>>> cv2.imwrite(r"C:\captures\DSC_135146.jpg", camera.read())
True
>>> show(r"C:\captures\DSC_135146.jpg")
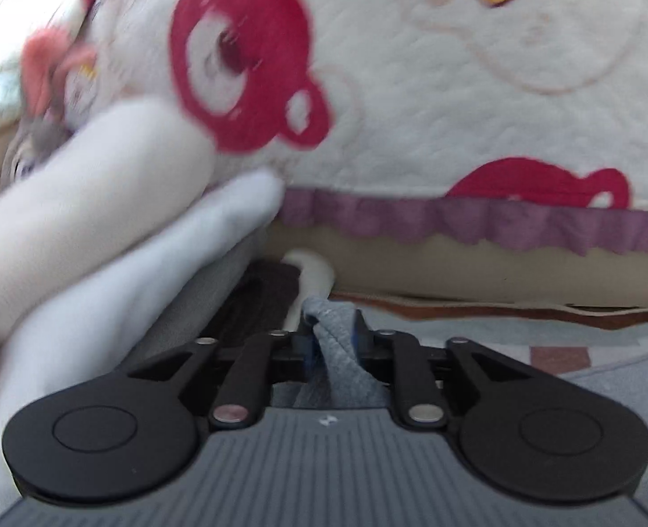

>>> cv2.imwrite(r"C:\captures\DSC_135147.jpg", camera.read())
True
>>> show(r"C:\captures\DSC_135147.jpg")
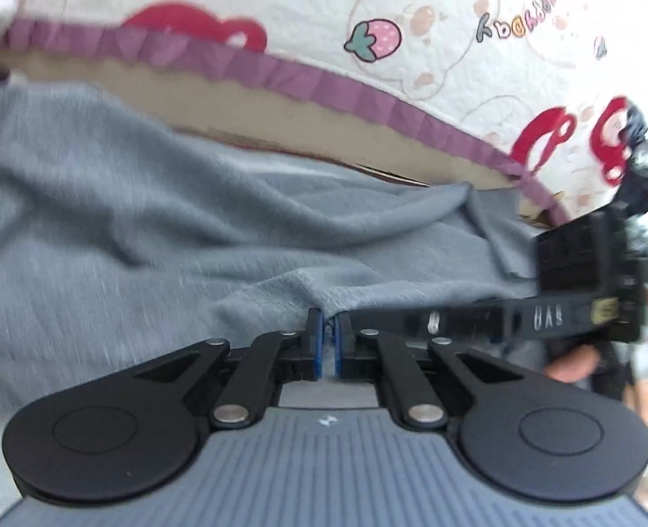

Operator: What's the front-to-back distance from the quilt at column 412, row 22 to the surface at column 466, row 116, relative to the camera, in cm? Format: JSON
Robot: {"estimate_cm": 12.2}
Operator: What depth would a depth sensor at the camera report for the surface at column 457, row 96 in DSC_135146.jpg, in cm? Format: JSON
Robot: {"estimate_cm": 23.4}
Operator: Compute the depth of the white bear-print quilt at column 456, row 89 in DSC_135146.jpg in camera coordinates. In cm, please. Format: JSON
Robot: {"estimate_cm": 23.1}
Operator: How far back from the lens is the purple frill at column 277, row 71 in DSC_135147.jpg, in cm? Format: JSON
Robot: {"estimate_cm": 36.9}
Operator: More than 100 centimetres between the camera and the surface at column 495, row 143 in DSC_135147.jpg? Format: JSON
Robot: {"estimate": false}
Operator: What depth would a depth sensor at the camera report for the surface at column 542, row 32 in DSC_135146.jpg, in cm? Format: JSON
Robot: {"estimate_cm": 17.1}
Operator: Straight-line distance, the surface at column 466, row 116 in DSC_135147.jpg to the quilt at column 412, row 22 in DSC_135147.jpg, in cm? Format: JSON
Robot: {"estimate_cm": 18.7}
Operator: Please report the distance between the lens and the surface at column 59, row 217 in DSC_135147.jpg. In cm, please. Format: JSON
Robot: {"estimate_cm": 18.1}
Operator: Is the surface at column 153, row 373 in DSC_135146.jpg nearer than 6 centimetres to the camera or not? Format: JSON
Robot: {"estimate": false}
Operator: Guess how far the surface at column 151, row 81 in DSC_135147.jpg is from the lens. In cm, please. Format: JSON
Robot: {"estimate_cm": 33.0}
